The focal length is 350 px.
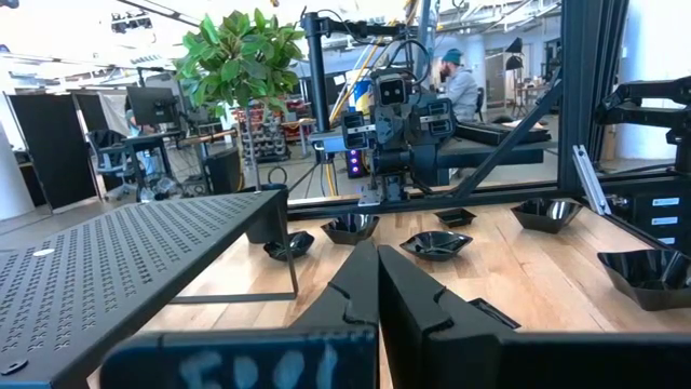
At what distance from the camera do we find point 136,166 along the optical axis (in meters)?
3.58

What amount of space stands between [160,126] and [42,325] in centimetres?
409.9

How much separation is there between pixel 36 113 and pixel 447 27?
176.14 inches

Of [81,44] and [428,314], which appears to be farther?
[81,44]

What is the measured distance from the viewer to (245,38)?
1.830 feet

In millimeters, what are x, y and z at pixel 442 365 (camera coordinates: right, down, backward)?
(15, 26, -55)

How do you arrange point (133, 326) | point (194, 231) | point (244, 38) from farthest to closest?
point (244, 38), point (194, 231), point (133, 326)

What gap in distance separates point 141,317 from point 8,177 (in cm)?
580.4

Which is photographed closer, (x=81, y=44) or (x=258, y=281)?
(x=258, y=281)

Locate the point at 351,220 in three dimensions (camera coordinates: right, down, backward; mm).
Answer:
(7, 54, -807)

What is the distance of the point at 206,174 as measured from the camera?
12.997ft

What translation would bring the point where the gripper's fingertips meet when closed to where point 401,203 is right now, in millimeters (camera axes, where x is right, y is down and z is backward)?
(124, -4, -785)

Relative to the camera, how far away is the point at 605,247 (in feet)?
1.90

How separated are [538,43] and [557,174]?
3654mm

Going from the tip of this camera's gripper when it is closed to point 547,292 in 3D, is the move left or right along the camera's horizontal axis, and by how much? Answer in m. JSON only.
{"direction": "right", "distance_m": 0.273}

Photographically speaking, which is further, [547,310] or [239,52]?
[239,52]

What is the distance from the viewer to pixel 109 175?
399.7 cm

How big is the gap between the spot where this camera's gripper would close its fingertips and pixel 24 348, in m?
0.21

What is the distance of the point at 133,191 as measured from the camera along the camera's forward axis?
410.8 centimetres

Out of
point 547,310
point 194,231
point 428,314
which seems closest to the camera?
point 428,314

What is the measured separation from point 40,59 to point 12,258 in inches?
212.81

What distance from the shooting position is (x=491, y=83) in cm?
385.9

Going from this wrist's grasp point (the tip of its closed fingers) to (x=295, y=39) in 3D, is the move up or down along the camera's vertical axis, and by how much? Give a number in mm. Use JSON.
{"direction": "up", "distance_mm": 297}

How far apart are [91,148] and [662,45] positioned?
5772 mm

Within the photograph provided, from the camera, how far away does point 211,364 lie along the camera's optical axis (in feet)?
0.12

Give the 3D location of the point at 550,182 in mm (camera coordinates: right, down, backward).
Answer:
(484, -37, -835)

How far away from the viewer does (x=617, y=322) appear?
1.364 feet
